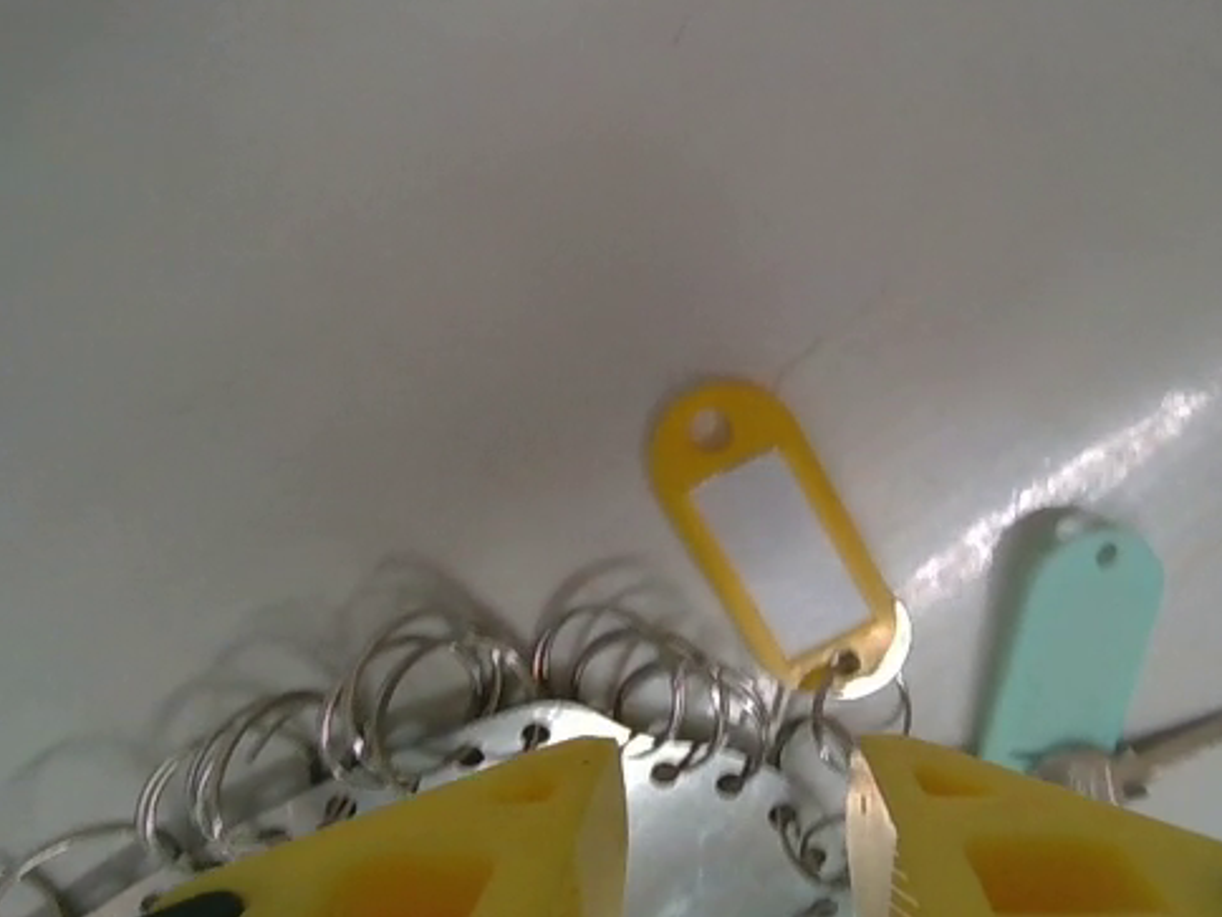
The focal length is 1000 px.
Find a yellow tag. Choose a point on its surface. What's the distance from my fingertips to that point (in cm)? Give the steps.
Where the fingertips would meet: at (737, 785), depth ≈ 9.4 cm
Yellow tag: at (738, 478), depth ≈ 13.9 cm
Forward = object depth − fingertip depth = 13.9 − 9.4 = 4.5 cm
Right of the fingertips ≈ 0.1 cm
Down from the fingertips ≈ -2.6 cm
Total distance = √(forward² + right² + down²) = √(4.5² + 0.1² + (-2.6)²) = 5.2 cm
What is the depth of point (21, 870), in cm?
13.9
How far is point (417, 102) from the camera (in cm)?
12.7
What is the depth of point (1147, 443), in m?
0.146
